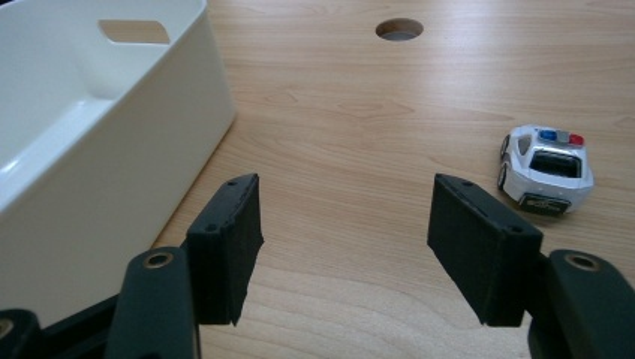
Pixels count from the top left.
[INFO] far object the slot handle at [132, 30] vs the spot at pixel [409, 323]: The slot handle at [132, 30].
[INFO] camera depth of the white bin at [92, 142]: 14.3 cm.
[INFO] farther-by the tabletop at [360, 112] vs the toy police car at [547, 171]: 9.1 cm.
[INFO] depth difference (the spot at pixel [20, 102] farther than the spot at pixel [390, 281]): 10.2 cm.
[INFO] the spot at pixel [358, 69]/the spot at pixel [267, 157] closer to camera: The spot at pixel [267, 157].
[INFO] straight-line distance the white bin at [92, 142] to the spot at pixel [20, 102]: 21.2 cm.
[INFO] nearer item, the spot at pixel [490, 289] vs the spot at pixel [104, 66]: The spot at pixel [490, 289].
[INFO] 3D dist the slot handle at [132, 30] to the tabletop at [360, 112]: 29.7 cm.
